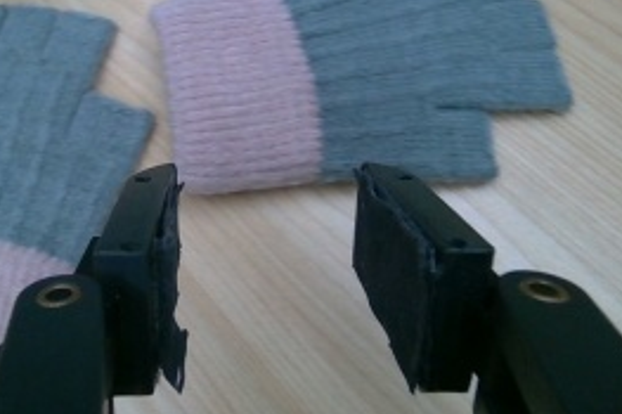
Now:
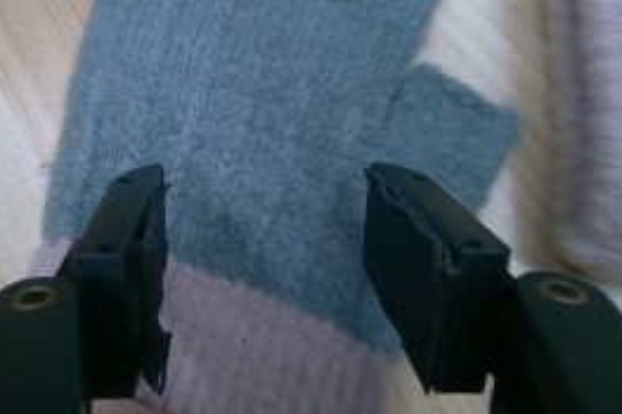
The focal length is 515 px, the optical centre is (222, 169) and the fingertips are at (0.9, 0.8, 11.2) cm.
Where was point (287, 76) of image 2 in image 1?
[6, 113]
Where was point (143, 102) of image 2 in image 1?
out of view
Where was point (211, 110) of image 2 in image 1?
out of view
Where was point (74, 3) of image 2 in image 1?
out of view
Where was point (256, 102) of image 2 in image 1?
out of view
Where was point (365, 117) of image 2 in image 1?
[52, 128]
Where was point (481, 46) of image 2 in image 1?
[132, 76]
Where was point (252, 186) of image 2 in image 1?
out of view
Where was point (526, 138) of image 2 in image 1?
[160, 122]
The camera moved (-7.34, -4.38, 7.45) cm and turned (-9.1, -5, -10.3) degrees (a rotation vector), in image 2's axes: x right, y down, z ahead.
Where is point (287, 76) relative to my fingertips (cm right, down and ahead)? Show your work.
In image 1: (6, 113)
Lens distortion: small
Corrected for the turn = (6, 113) rotated by (9.1, 5, 10.3) degrees = (71, -3)
Parallax in x = 71 − 287 = -216 px
Pixels from centre = 71 − 222 = -151 px
Depth = (focal length × move right − pixels from centre × move ahead) / parallax = (515 × (-7.34) − (-151) × 7.45) / (-216) = (-3780.1 − (-1124.95)) / (-216) = -2655.15 / (-216) = 12.3 cm
Right of the camera = (x − centre x) × depth / focal length = (287 − 222) × 12.3 / 515 = 1.6 cm
Down from the camera = (y − centre y) × depth / focal length = (76 − 169) × 12.3 / 515 = -2.2 cm
From the fingertips = (right, down, depth) − fingertips = (1.6, -2.2, 12.3) − (0.9, 0.8, 11.2) = (0.7, -3.0, 1.1) cm
Would the fingertips close on that exact spot? no
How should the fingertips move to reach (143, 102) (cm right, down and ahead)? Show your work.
In image 1: out of view, so can't triangulate
Depth ≈ 12.7 cm
Right of the camera = (x − centre x) × depth / focal length = (143 − 222) × 12.7 / 515 = -1.9 cm
Down from the camera = (y − centre y) × depth / focal length = (102 − 169) × 12.7 / 515 = -1.7 cm
From the fingertips = (right, down, depth) − fingertips = (-1.9, -1.7, 12.7) − (0.9, 0.8, 11.2) = (-2.8, -2.5, 1.5) cm
Would the fingertips close on that exact spot? no
